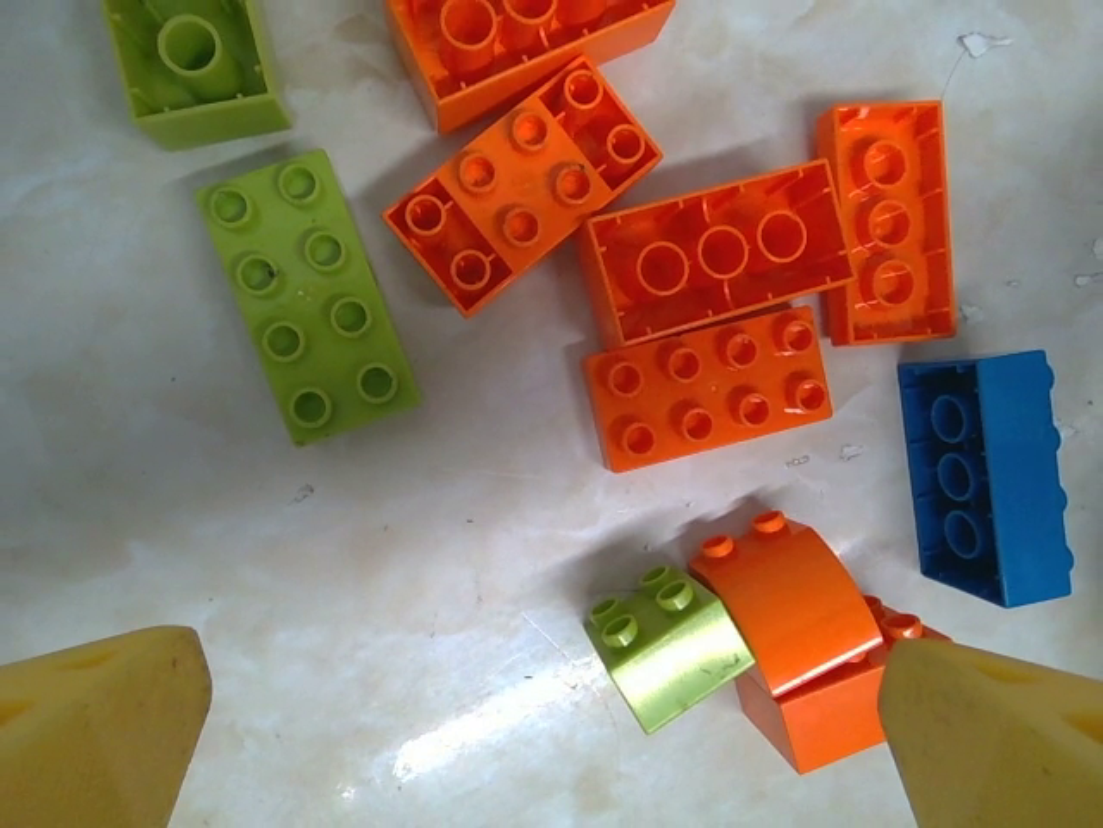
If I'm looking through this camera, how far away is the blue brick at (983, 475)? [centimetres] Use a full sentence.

In camera coordinates, the blue brick at (983, 475) has a depth of 17.5 centimetres.

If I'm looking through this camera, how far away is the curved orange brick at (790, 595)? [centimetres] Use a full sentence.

In camera coordinates, the curved orange brick at (790, 595) has a depth of 16.6 centimetres.

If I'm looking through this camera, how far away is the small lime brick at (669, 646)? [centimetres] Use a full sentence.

In camera coordinates, the small lime brick at (669, 646) has a depth of 15.8 centimetres.

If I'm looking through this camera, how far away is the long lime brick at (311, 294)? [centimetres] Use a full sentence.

In camera coordinates, the long lime brick at (311, 294) has a depth of 15.7 centimetres.

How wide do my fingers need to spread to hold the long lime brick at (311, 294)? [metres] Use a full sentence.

A gripper closing on the long lime brick at (311, 294) needs an opening of about 0.031 metres.

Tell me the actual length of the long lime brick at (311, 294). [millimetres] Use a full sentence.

Taking its longest dimension, the long lime brick at (311, 294) measures about 63 millimetres.

